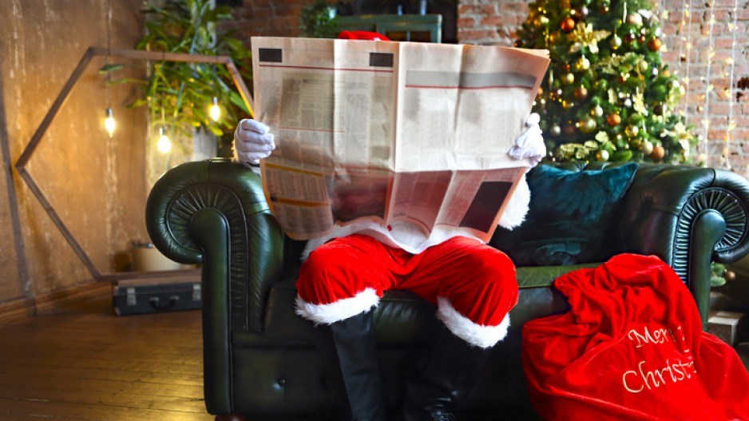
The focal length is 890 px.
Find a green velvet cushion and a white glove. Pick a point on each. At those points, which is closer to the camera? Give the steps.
Green velvet cushion: at (566, 216), depth ≈ 274.8 cm
White glove: at (529, 142), depth ≈ 218.9 cm
Compare the depths: 218.9 < 274.8
Answer: white glove
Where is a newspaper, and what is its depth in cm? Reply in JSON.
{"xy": [390, 130], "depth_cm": 213.8}
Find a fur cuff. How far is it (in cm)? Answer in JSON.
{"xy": [338, 307], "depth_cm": 218.3}
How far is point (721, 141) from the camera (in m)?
4.509
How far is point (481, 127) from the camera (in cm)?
217.4
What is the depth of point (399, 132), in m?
2.140
